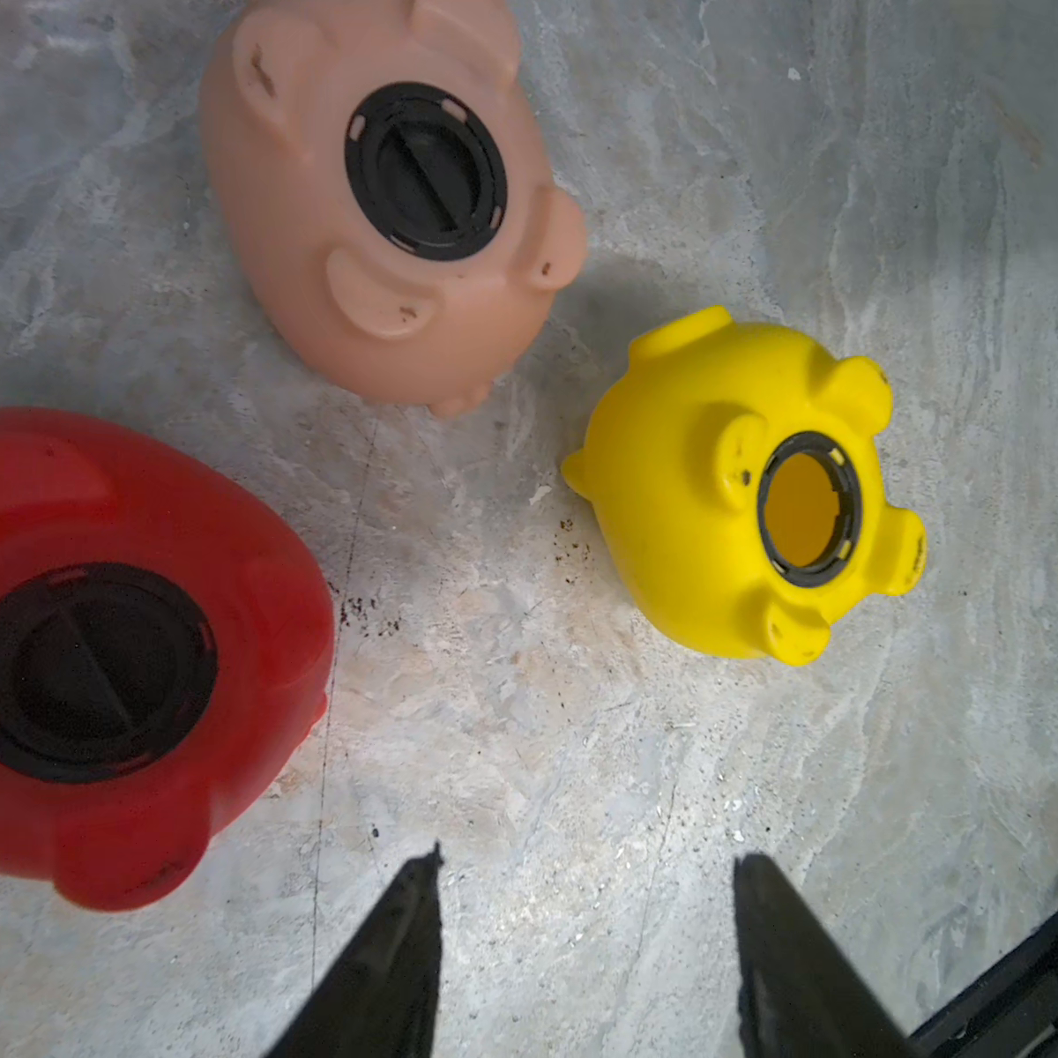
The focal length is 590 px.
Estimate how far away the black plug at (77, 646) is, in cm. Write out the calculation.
Real size ≈ 4.4 cm
Edges: (49, 573), (127, 773)
Size in pixels = √((127 − 49)² + (773 − 573)²) = 215 px
Depth = focal length × real size ÷ size in pixels = 590 × 4.4 ÷ 215 = 12.1 cm
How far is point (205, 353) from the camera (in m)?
0.228
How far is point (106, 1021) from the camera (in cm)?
19.8
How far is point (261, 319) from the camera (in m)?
0.236
